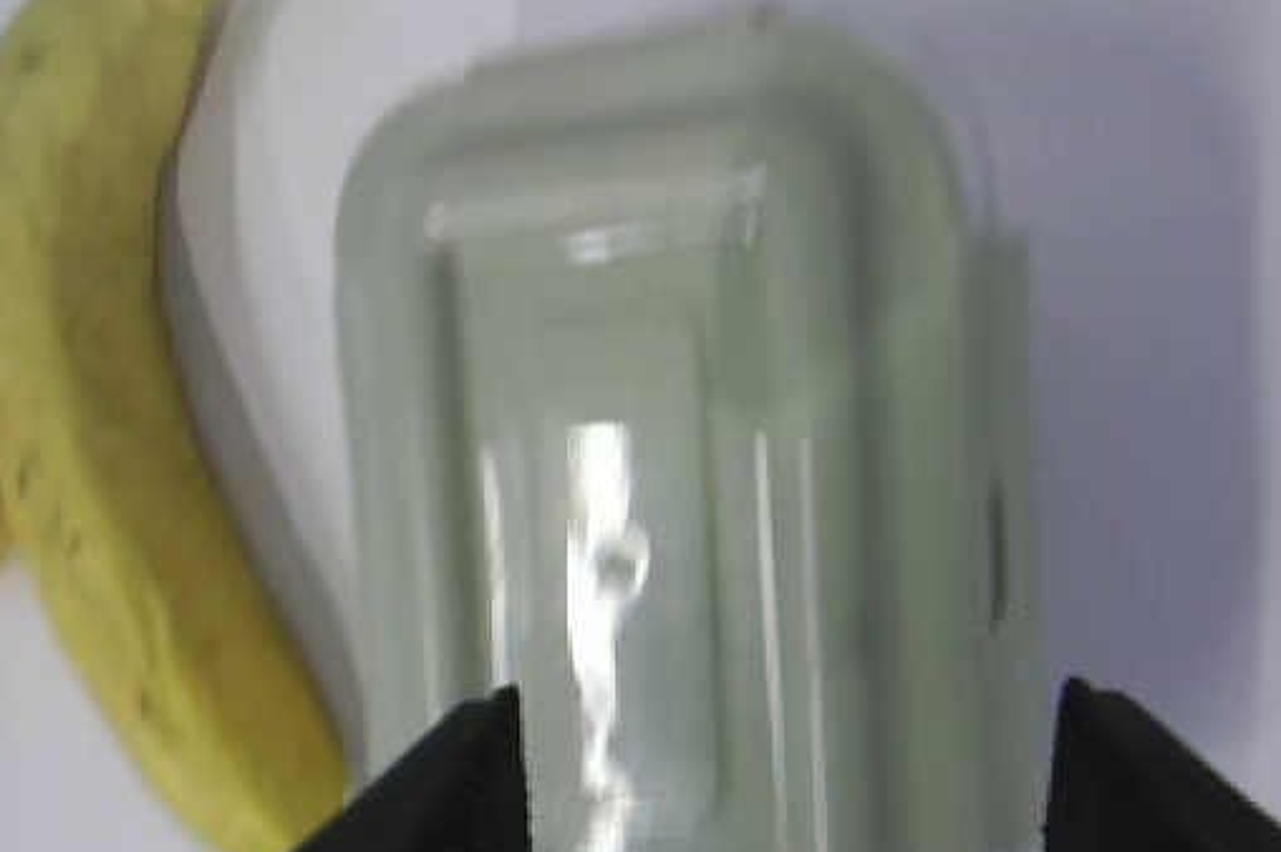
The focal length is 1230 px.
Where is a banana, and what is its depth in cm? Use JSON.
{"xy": [132, 485], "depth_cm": 25.6}
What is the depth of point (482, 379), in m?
0.184
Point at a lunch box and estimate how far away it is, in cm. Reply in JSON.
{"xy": [674, 535], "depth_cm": 17.6}
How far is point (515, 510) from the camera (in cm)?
18.5
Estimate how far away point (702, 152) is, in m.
0.166
